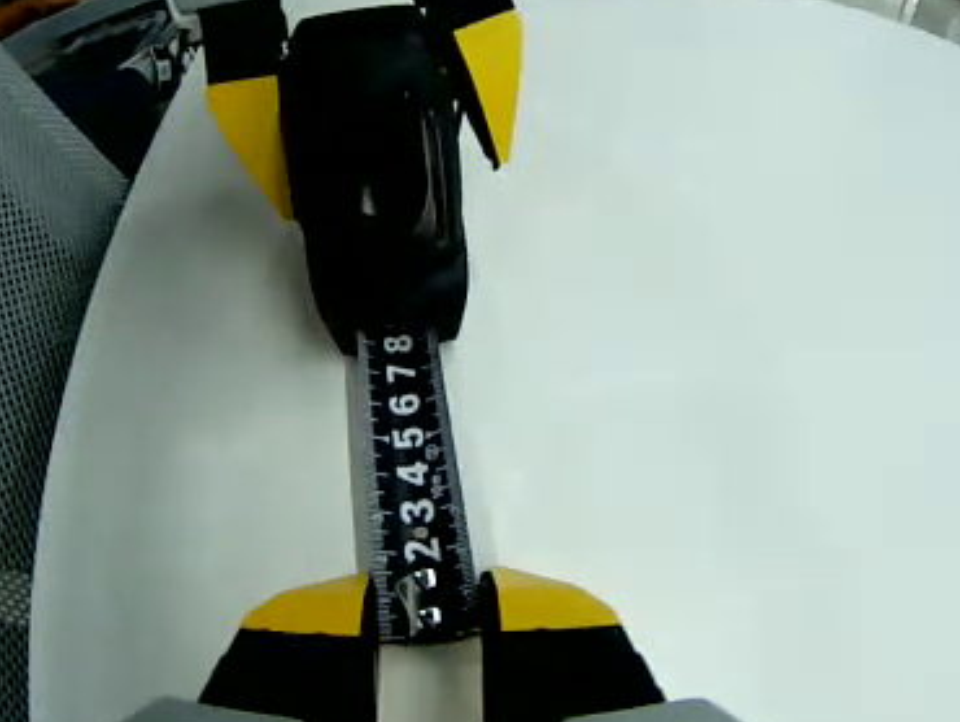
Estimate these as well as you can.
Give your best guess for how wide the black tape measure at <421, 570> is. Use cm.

2.1 cm

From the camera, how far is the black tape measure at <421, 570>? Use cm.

11.1 cm

